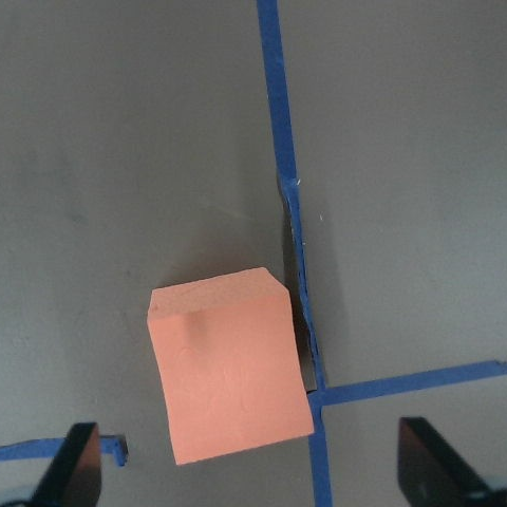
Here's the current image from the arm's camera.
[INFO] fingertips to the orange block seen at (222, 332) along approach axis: 36 mm.
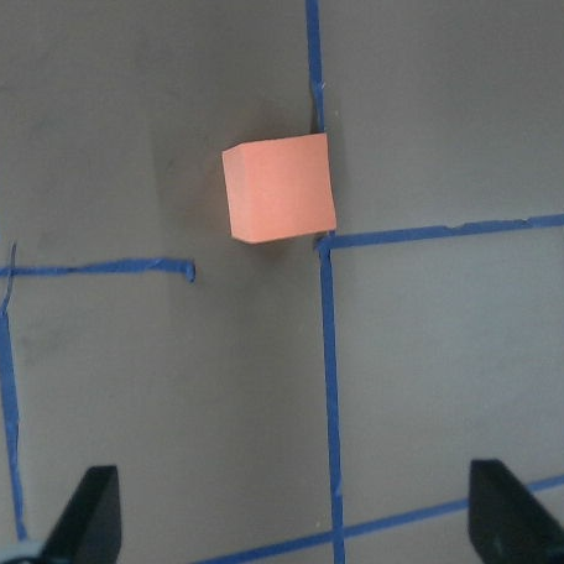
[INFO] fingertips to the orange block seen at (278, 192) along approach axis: 215 mm.
